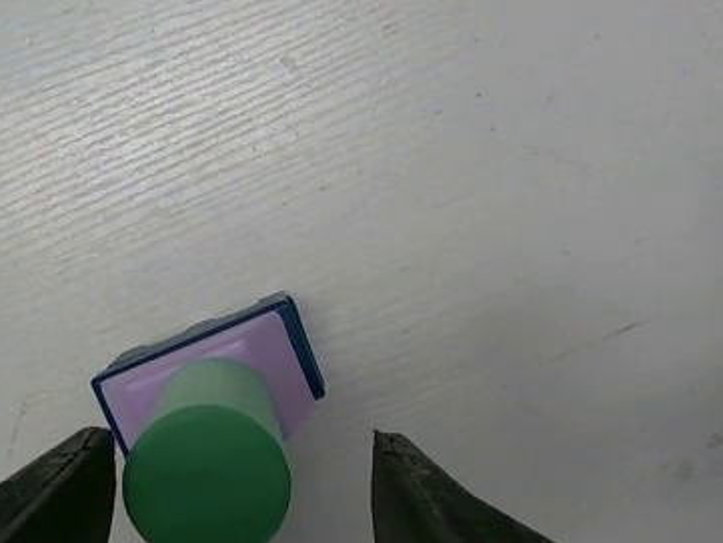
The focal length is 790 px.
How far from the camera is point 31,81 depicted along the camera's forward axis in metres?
0.245

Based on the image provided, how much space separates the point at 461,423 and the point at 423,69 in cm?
11.8

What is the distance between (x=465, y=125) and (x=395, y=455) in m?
0.163

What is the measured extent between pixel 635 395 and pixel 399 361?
0.275 feet

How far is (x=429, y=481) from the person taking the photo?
11.3cm

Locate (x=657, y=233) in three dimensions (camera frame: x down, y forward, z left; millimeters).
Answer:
(-12, 280, -99)

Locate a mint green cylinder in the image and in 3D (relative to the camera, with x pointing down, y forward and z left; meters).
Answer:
(211,481), at (0.036, 0.130, 0.026)

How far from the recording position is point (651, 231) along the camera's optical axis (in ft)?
0.917

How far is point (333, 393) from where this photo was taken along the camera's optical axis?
0.264 meters

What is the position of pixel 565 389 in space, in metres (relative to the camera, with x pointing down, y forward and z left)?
(0.041, 0.277, -0.069)

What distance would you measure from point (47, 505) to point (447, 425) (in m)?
0.187

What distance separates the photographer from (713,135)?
0.282m

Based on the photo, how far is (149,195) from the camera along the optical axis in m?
0.252

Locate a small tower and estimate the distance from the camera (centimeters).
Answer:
(211, 423), 13.1 centimeters

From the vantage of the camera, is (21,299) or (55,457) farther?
(21,299)

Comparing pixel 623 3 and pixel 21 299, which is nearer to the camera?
pixel 21 299

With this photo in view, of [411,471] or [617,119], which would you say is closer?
[411,471]

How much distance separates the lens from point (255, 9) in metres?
0.256

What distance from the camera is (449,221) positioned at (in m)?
0.268
